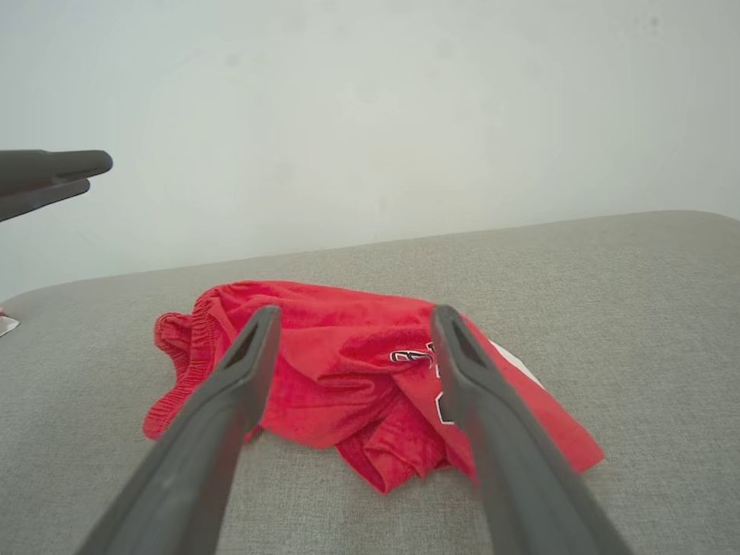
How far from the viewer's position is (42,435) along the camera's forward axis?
10.82 inches

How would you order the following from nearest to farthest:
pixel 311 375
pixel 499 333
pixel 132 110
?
1. pixel 311 375
2. pixel 499 333
3. pixel 132 110

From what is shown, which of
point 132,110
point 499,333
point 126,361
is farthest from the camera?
point 132,110

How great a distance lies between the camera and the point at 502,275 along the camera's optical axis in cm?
35.7

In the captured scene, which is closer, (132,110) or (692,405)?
(692,405)

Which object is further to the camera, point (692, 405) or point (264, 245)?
point (264, 245)

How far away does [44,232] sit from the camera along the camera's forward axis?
708 millimetres

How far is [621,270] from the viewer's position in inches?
13.34

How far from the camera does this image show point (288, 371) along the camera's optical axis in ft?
0.740

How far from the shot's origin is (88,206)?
67.0 cm

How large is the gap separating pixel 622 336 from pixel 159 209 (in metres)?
0.695

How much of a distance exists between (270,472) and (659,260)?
0.376 meters

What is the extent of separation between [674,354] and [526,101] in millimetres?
403

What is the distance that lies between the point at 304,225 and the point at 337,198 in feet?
0.252

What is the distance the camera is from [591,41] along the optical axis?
0.478 m

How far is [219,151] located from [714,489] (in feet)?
2.173

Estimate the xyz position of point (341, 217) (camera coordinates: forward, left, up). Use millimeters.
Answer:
(636, 49, 100)

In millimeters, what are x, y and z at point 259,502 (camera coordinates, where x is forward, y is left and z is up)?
(211, 63, -127)

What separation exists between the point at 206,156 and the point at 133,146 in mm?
124

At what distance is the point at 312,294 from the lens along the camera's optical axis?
0.933 ft

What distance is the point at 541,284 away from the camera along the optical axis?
33.5 cm

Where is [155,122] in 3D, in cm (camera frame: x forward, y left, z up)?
(58.3, 33.9, 24.4)

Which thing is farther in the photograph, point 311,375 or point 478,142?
point 478,142
